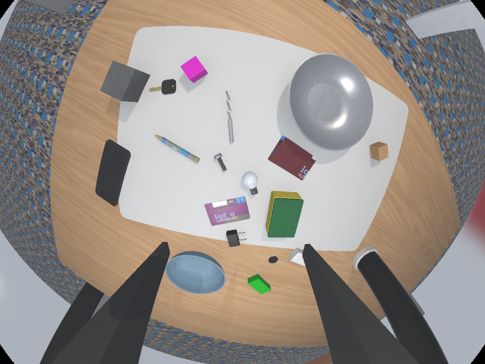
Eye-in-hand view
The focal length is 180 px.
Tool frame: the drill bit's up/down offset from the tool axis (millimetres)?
92mm up.

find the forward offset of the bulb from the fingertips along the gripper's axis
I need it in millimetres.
195mm.

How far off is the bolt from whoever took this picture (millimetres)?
324mm.

